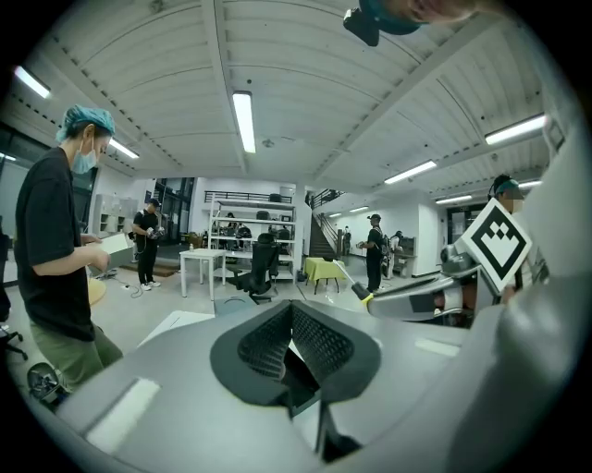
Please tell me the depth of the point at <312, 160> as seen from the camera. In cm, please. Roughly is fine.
Somewhere near 297 cm.
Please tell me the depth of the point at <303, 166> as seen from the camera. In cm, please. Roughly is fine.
Somewhere near 332 cm.
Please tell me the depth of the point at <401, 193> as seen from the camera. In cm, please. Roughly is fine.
Somewhere near 402 cm.
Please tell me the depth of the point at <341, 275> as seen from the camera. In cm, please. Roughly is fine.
Somewhere near 261 cm.
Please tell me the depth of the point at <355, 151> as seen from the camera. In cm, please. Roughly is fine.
Somewhere near 241 cm.
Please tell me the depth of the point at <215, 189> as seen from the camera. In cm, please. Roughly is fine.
Somewhere near 481 cm.
